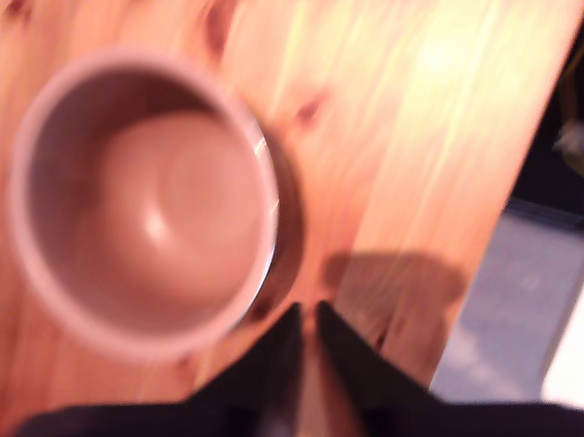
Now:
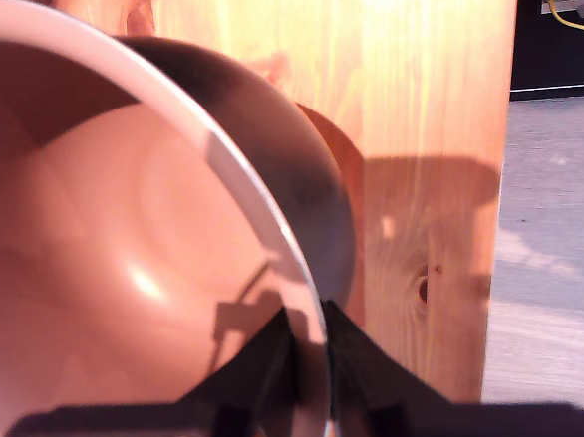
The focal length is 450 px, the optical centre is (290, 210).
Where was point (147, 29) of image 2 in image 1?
[224, 25]
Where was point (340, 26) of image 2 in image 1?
[389, 86]
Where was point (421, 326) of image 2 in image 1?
hidden
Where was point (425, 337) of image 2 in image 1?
hidden
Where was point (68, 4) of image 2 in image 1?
out of view
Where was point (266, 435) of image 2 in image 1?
on the gripper
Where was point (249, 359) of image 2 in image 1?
on the gripper
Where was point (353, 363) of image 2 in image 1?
on the gripper
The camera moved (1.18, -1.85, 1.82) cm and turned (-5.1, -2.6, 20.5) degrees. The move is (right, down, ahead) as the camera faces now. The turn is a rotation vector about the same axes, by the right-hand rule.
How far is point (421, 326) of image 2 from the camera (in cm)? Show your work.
Match in image 1: hidden, so can't triangulate
Depth ≈ 33.5 cm
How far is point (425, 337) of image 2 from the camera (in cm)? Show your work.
Match in image 1: hidden, so can't triangulate
Depth ≈ 33.7 cm
